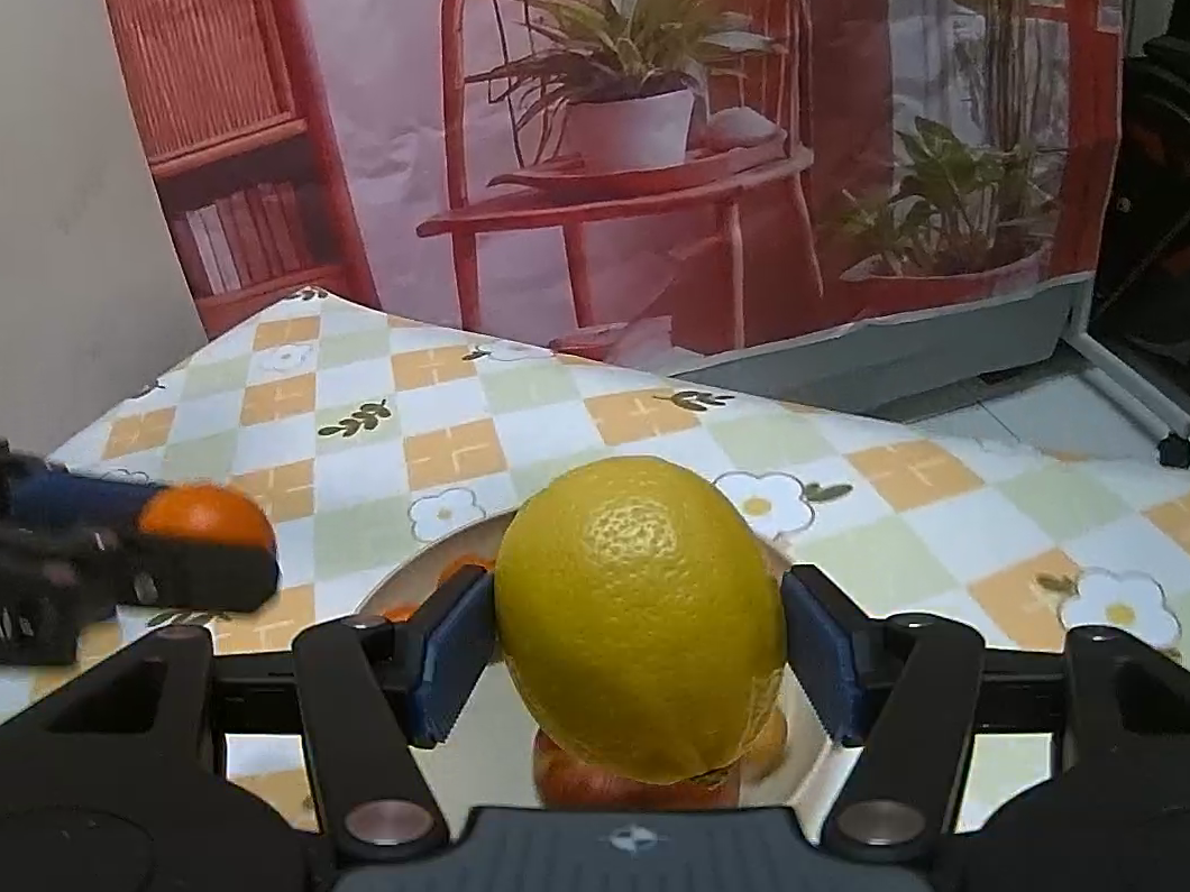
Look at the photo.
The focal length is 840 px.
The yellow lemon at (640,613) has a width of 45 mm.
